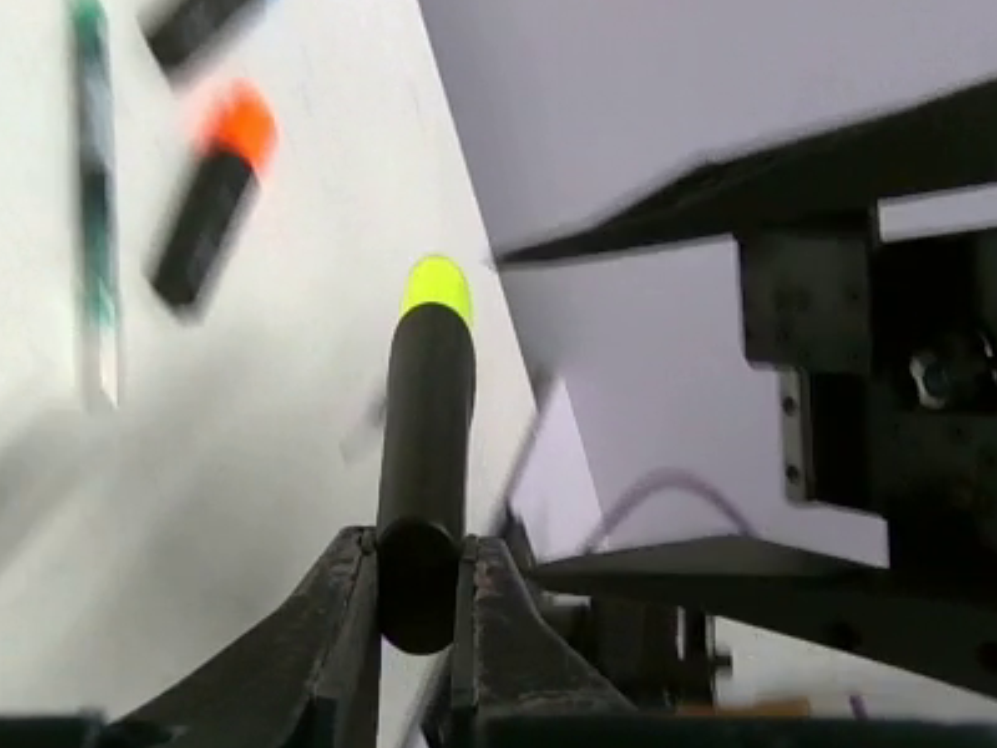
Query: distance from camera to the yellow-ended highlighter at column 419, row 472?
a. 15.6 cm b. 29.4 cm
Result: a
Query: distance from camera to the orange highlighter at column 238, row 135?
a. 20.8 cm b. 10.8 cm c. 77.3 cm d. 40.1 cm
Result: d
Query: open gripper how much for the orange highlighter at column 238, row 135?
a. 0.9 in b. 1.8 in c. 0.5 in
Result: a
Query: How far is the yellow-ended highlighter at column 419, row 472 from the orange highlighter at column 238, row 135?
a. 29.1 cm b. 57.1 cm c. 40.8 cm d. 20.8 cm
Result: a
